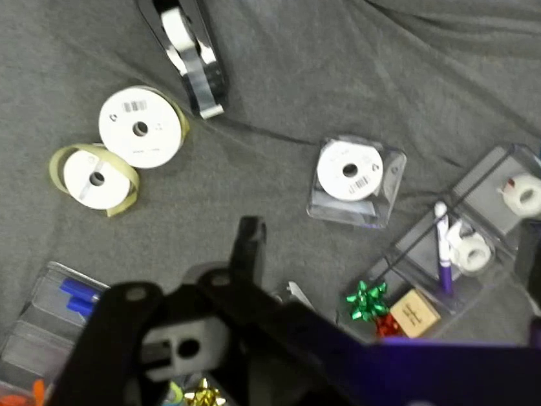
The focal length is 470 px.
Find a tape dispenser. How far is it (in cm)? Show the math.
Pixel: (170, 10)
Edges: (166, 53), (208, 30)
Apparent size = sqrt((208 - 166)**2 + (53 - 30)**2) = 48 px
True size ~ 5.6 cm
Distance from the camera = focal length * true size / apparent size = 470 * 5.6 / 48 = 54.8 cm
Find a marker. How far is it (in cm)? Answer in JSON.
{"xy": [444, 249], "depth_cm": 66.6}
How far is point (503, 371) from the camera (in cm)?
8.8
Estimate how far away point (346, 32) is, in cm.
57.9
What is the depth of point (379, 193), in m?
0.63
